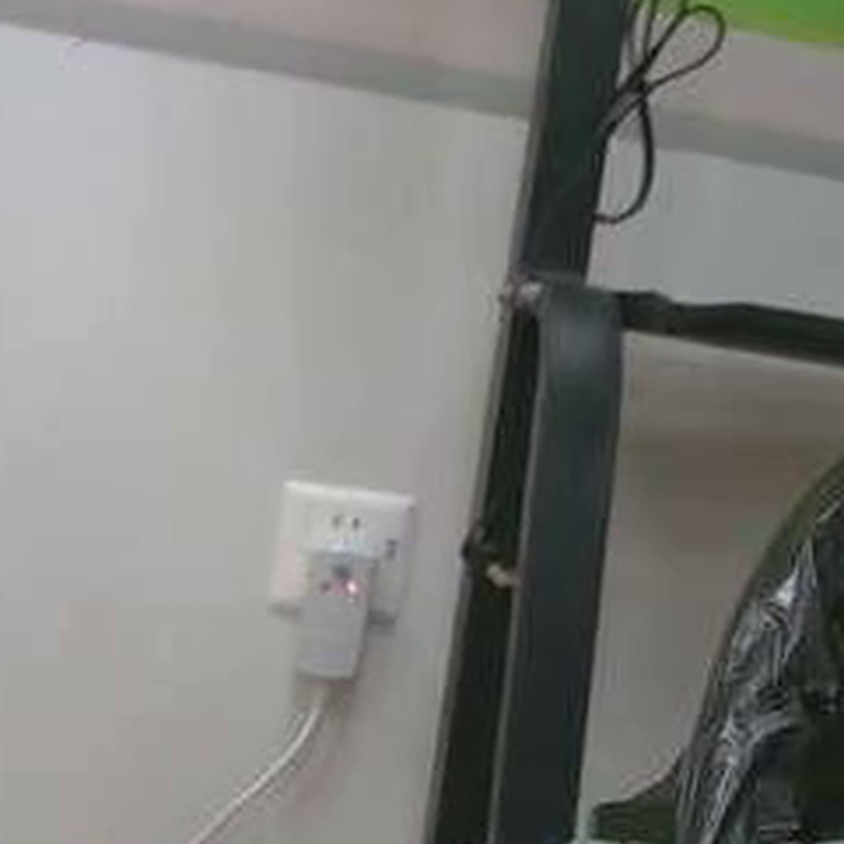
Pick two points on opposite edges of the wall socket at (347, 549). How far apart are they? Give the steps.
Physical size ~ 8.5 cm
Edge pixels: (278, 540), (406, 558)
Size in the image = sqrt((406 - 278)**2 + (558 - 540)**2) = 129 px
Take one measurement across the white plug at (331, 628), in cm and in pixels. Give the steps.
Physical size ~ 8.3 cm
Edge pixels: (324, 677), (344, 552)
Size in the image = sqrt((344 - 324)**2 + (677 - 552)**2) = 127 px
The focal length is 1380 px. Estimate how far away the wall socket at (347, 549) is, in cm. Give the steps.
Depth = focal length * physical size / size in the image = 1380 * 8.5 / 129 = 90.9 cm
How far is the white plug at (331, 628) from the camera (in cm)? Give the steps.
Depth = focal length * physical size / size in the image = 1380 * 8.3 / 127 = 90.2 cm
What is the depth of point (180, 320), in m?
0.882
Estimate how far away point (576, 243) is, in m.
0.782
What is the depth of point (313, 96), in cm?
87.7
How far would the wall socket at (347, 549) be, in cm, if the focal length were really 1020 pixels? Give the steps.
Depth = focal length * physical size / size in the image = 1020 * 8.5 / 129 = 67.2 cm
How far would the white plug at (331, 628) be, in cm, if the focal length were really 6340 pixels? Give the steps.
Depth = focal length * physical size / size in the image = 6340 * 8.3 / 127 = 414.3 cm
